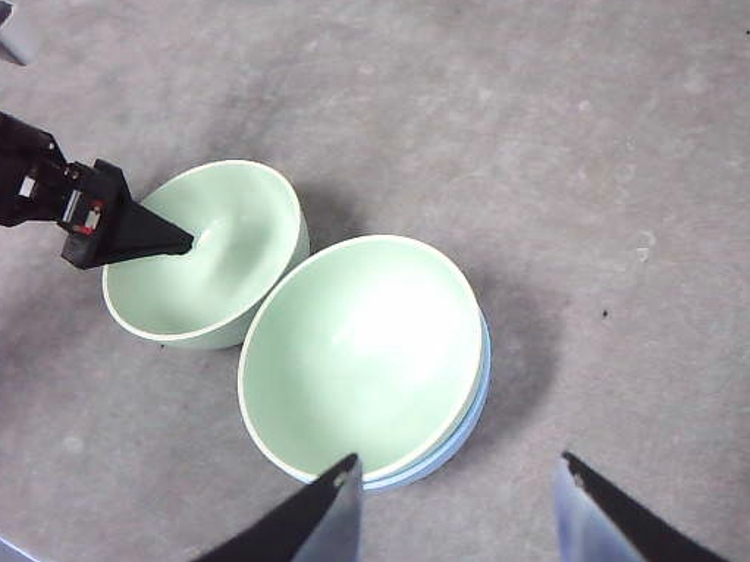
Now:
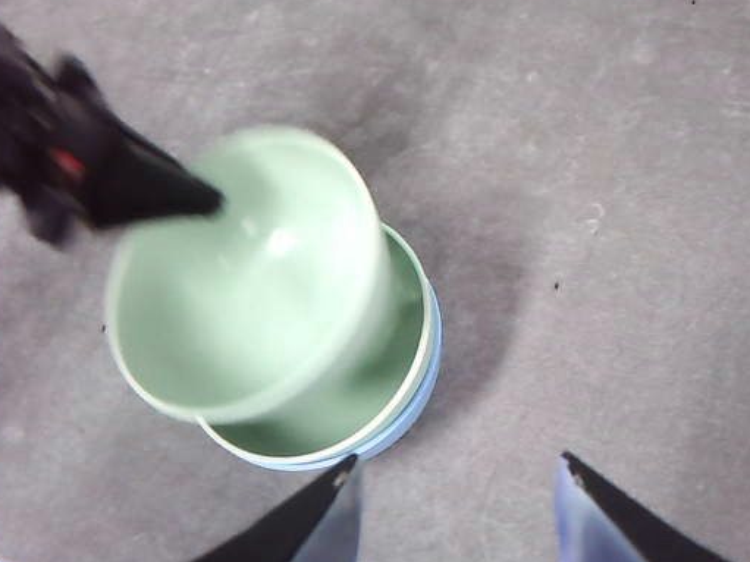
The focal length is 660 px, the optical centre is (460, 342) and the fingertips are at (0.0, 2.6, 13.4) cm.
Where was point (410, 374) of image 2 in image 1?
[460, 399]
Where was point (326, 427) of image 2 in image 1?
[380, 450]
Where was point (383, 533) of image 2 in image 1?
[428, 556]
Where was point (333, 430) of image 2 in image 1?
[386, 453]
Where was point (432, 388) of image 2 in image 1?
[479, 414]
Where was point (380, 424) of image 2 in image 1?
[429, 448]
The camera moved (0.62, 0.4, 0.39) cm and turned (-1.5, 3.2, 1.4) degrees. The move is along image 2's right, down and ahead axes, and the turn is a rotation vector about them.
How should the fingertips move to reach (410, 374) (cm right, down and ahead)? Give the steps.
Match in image 1: (460, 399)
Lens distortion: small
With the camera's turn undone = (460, 399) rotated by (1.5, -3.2, -1.4) degrees = (424, 382)
Disparity in x = 424 - 410 = 14 px
Pixels from centre = 424 - 460 = -36 px
Depth = (focal length · move right - pixels from centre · move ahead) / disparity = (660 · 0.62 - (-36) · 0.39) / 14 = (409.2 - (-14.04)) / 14 = 423.24 / 14 = 30.2 cm
Right of the camera = (x - centre x) · depth / focal length = (410 - 460) · 30.2 / 660 = -2.3 cm
Down from the camera = (y - centre y) · depth / focal length = (374 - 342) · 30.2 / 660 = 1.5 cm
From the fingertips = (right, down, depth) - fingertips = (-2.3, 1.5, 30.2) - (0.0, 2.6, 13.4) = (-2.3, -1.1, 16.8) cm
Between the fingers? no
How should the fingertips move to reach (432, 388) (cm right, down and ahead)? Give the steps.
Match in image 1: (479, 414)
Lens distortion: small
With the camera's turn undone = (479, 414) rotated by (1.5, -3.2, -1.4) degrees = (444, 397)
Disparity in x = 444 - 432 = 12 px
Pixels from centre = 444 - 460 = -16 px
Depth = (focal length · move right - pixels from centre · move ahead) / disparity = (660 · 0.62 - (-16) · 0.39) / 12 = (409.2 - (-6.24)) / 12 = 415.44 / 12 = 34.6 cm
Right of the camera = (x - centre x) · depth / focal length = (432 - 460) · 34.6 / 660 = -1.5 cm
Down from the camera = (y - centre y) · depth / focal length = (388 - 342) · 34.6 / 660 = 2.4 cm
From the fingertips = (right, down, depth) - fingertips = (-1.5, 2.4, 34.6) - (0.0, 2.6, 13.4) = (-1.5, -0.2, 21.2) cm
Between the fingers? no
